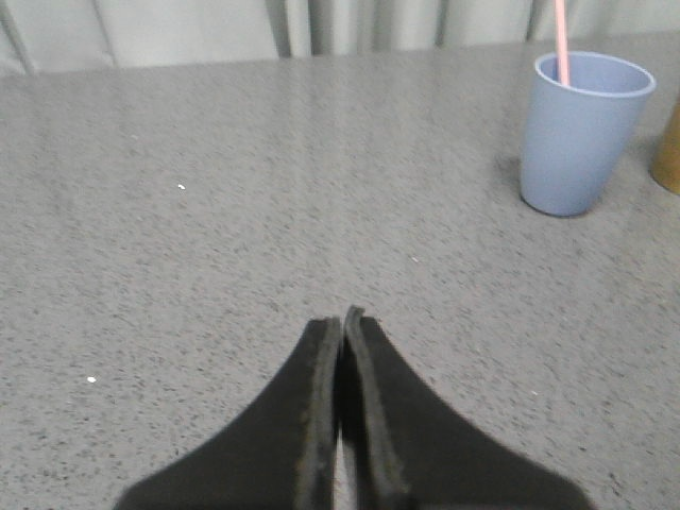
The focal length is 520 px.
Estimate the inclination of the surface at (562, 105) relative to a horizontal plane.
roughly 84°
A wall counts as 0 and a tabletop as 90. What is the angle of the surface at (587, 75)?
roughly 6°
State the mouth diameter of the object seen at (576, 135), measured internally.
roughly 3 in
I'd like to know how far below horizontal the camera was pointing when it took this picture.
roughly 41°
